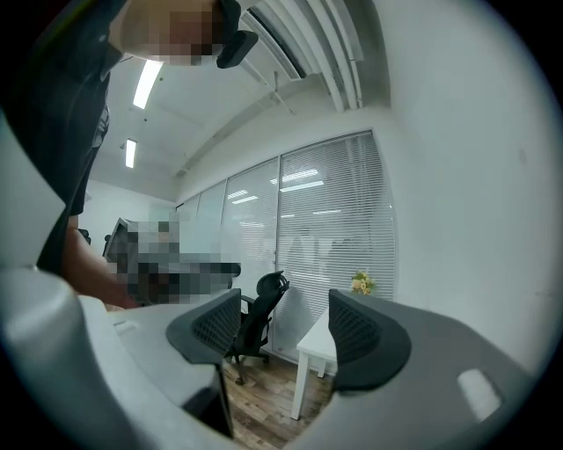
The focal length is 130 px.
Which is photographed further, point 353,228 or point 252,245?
point 252,245

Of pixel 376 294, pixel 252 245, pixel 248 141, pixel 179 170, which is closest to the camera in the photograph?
pixel 376 294

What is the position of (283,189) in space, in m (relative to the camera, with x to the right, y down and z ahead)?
(0.015, -0.415, 1.548)

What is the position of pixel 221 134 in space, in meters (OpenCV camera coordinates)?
(-1.426, -2.093, 2.619)

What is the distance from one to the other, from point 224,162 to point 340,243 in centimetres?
265.1

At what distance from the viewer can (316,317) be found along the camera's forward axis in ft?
3.531

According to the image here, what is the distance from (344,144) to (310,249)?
1.160m

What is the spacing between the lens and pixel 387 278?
0.841 m

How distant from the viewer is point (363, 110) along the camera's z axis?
3.643ft

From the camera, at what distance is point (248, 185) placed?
6.325 ft

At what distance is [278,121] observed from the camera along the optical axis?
184.0 cm

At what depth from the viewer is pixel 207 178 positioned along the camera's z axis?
9.349ft

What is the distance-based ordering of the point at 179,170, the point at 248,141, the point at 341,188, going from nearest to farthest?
the point at 341,188, the point at 248,141, the point at 179,170

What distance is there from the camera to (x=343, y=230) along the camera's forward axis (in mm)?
1111

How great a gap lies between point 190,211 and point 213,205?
1.079 m

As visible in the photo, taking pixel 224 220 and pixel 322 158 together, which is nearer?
pixel 322 158

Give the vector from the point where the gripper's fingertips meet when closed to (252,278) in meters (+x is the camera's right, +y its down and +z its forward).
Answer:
(-0.370, 0.617, 1.467)

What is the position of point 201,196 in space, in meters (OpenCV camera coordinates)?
(-1.924, -0.671, 2.883)

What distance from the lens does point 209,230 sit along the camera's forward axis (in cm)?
225.7

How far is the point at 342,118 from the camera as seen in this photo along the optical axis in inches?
49.21

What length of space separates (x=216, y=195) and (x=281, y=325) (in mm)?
2412

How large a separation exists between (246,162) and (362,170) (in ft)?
5.700

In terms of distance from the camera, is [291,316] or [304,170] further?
[304,170]

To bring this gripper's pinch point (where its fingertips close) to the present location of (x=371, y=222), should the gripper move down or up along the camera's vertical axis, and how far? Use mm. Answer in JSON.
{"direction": "up", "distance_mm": 66}

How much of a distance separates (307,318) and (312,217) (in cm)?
99.1

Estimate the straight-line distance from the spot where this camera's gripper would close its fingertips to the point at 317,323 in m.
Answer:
0.860

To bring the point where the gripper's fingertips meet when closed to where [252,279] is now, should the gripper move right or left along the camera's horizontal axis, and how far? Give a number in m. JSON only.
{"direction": "left", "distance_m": 0.356}
